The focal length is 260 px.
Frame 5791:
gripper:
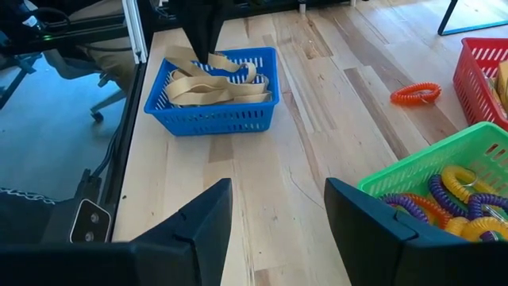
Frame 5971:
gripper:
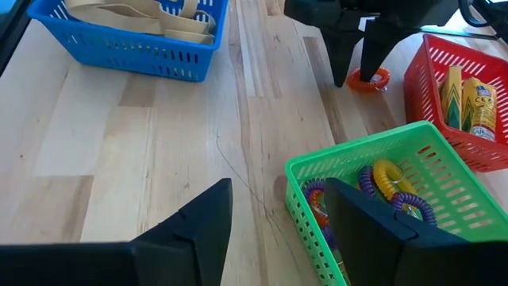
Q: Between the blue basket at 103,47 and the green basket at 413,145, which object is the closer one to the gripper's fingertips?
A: green basket
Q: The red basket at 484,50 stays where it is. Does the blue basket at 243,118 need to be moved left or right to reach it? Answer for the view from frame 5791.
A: right
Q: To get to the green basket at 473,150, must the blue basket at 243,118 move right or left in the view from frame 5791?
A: right
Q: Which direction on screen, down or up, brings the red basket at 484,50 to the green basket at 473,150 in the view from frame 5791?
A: down
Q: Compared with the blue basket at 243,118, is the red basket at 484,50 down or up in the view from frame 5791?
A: up
